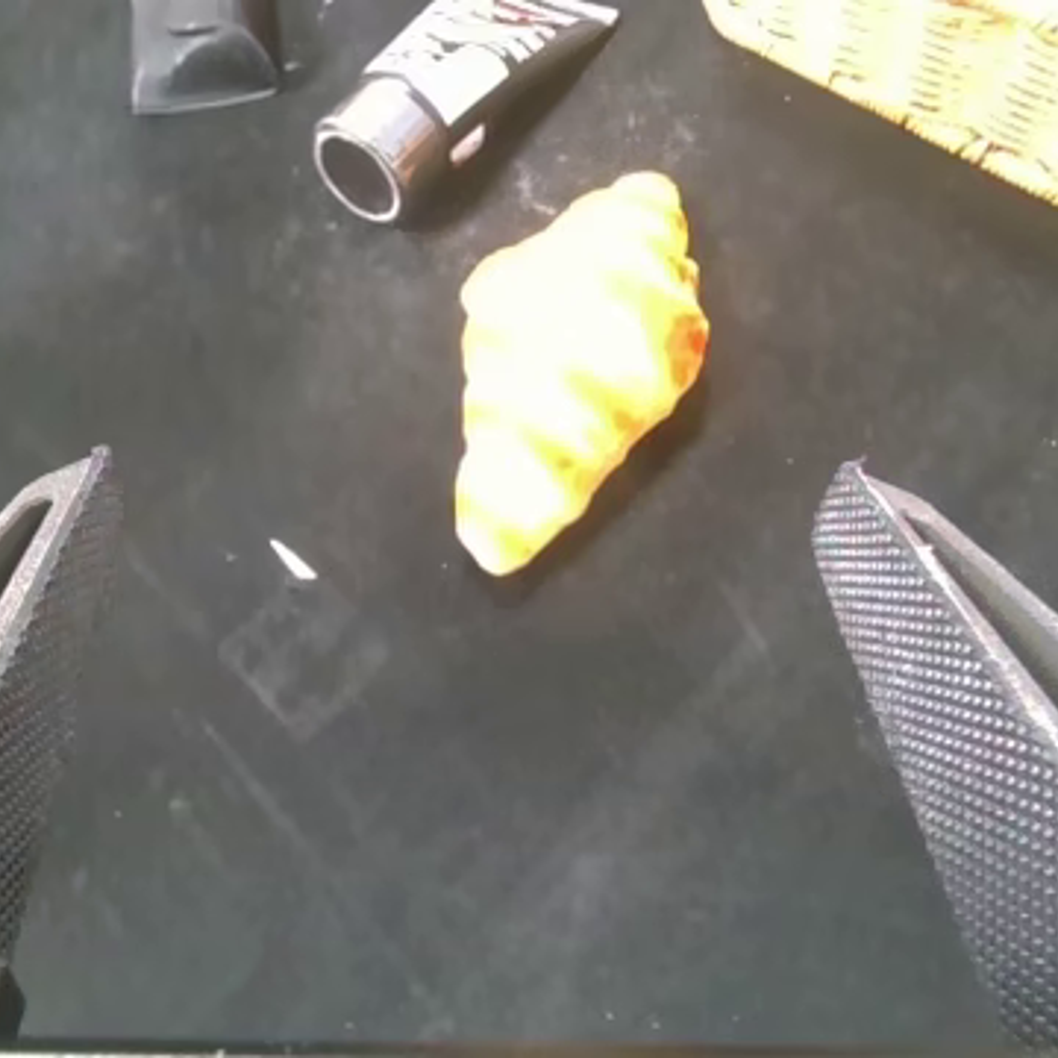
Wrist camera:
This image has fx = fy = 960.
In camera coordinates, the tube at pixel (x=518, y=48) has a depth of 0.375 m.
The striped golden croissant at pixel (x=586, y=333) is roughly 0.081 m across.
In the real world, the longest dimension of the striped golden croissant at pixel (x=586, y=333) is about 0.121 m.
The camera is separated from the striped golden croissant at pixel (x=586, y=333) by 0.306 m.
